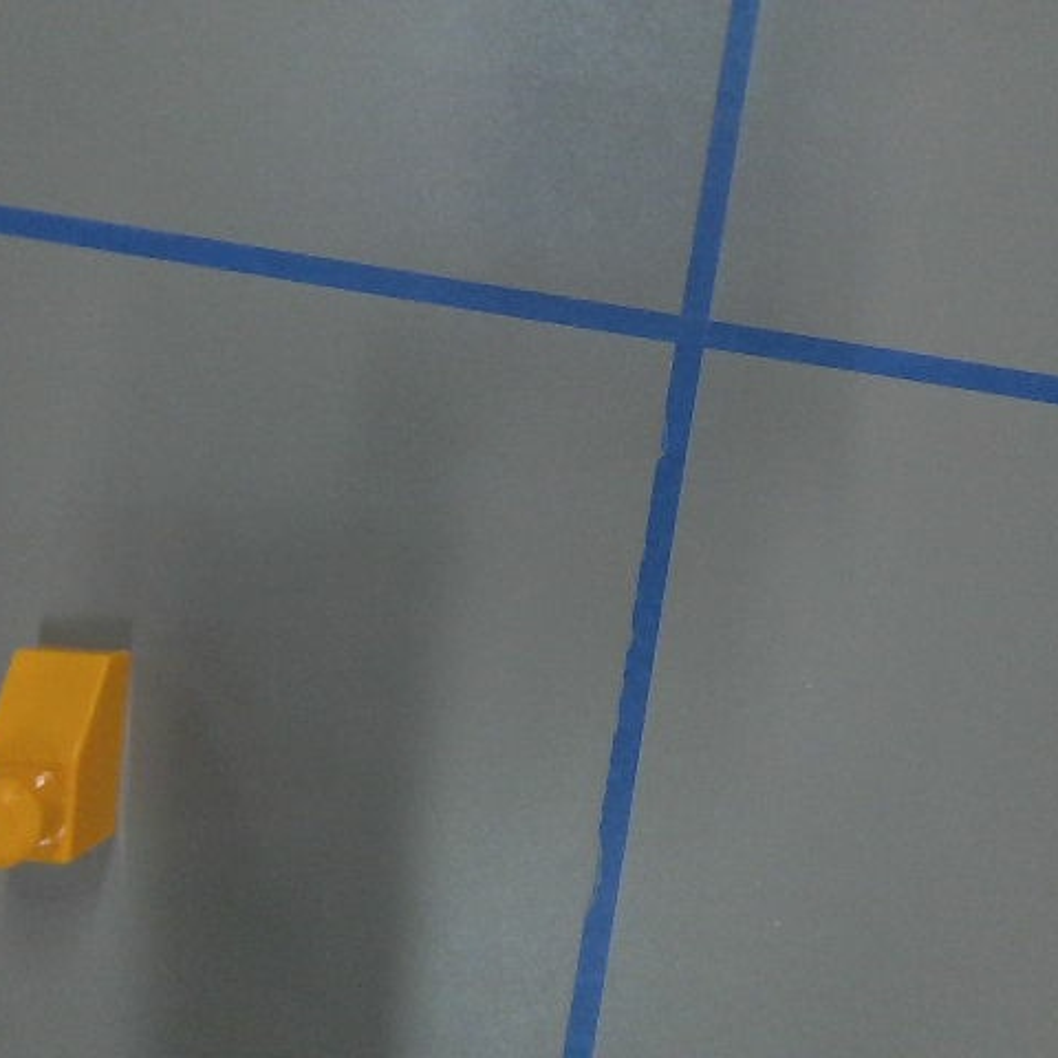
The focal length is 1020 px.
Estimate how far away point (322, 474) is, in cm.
35.3
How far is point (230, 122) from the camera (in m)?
0.36
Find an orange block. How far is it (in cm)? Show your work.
Position in the image: (40, 799)
Opposite edges: (30, 858), (50, 650)
Span in the image = sqrt((50 - 30)^2 + (858 - 650)^2) = 209 px
Physical span: about 6.7 cm
Distance = focal length * physical span / span in the image = 1020 * 6.7 / 209 = 32.7 cm
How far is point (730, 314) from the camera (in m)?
0.36
